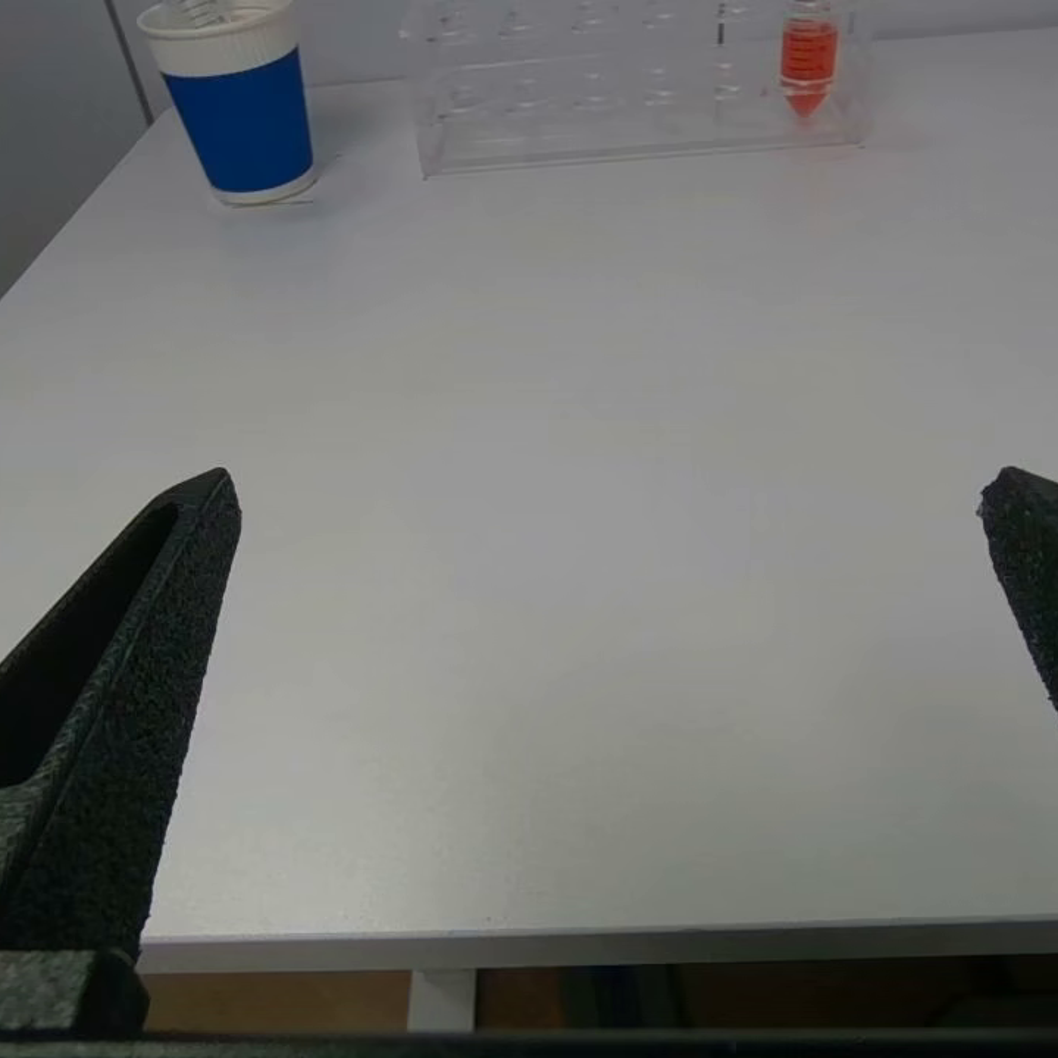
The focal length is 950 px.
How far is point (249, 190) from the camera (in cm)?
52.2
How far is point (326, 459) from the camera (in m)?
0.35
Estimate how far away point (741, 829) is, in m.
0.23
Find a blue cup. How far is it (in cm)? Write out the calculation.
Position in the image: (238, 94)
Edges: (174, 108), (304, 89)
Apparent span = √((304 − 174)² + (108 − 89)²) = 131 px
True span ≈ 6.9 cm
Depth = focal length × true span ÷ apparent span = 950 × 6.9 ÷ 131 = 50.0 cm
